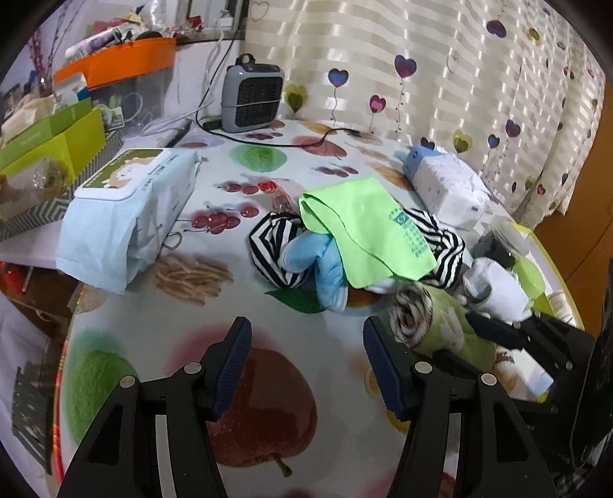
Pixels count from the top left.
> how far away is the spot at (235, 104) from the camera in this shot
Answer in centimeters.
Approx. 31.8 cm
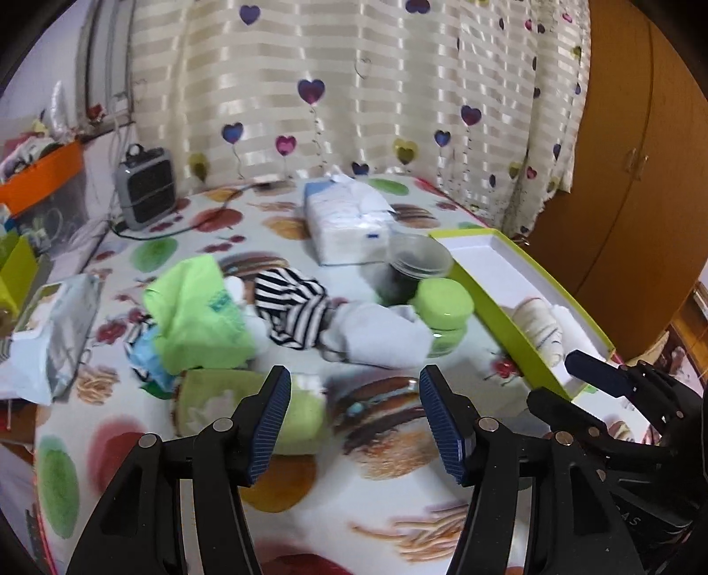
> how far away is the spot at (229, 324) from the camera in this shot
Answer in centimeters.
Approx. 19.4 cm
